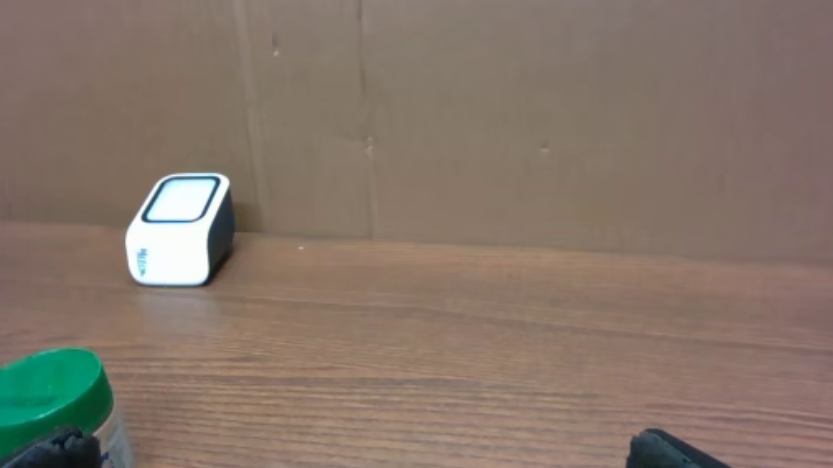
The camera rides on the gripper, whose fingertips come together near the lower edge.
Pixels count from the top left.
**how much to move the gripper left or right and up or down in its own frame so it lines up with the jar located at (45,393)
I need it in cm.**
The alignment correction needed for the jar located at (45,393) in the gripper's own frame is 17.3 cm left and 10.9 cm down.

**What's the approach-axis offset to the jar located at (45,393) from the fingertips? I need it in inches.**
Close to 5.9 in.

